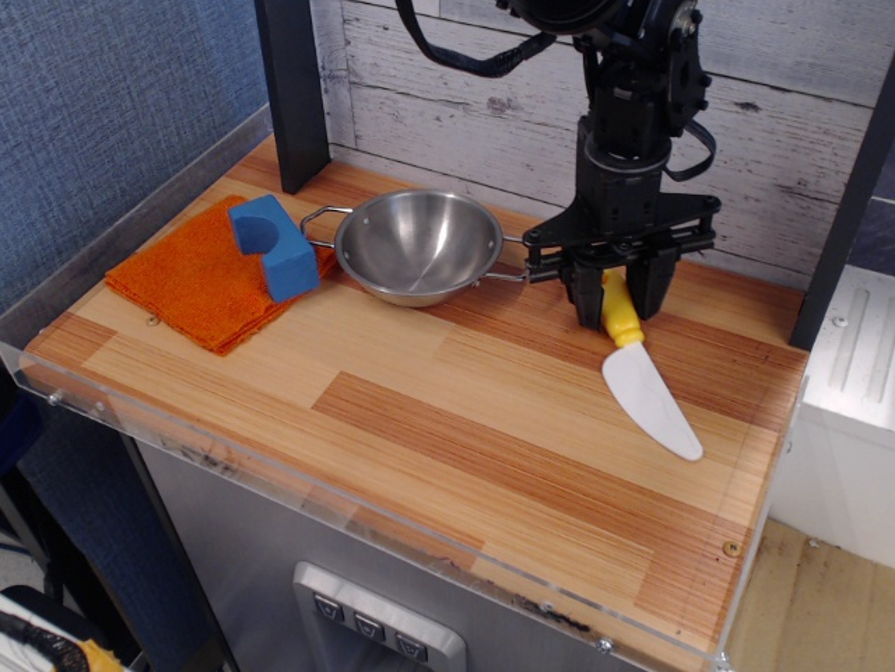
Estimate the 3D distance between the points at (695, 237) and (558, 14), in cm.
19.3
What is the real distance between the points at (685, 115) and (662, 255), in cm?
8.0
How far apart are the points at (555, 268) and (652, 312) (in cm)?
6.8
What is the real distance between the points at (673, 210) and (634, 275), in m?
0.052
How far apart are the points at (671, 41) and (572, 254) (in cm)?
12.5
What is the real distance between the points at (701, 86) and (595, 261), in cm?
10.0
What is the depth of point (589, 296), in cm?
44.8
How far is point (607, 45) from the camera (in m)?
0.337
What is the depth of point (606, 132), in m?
0.391
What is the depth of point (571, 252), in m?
0.437
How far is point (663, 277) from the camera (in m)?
0.450
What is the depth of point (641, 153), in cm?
38.6
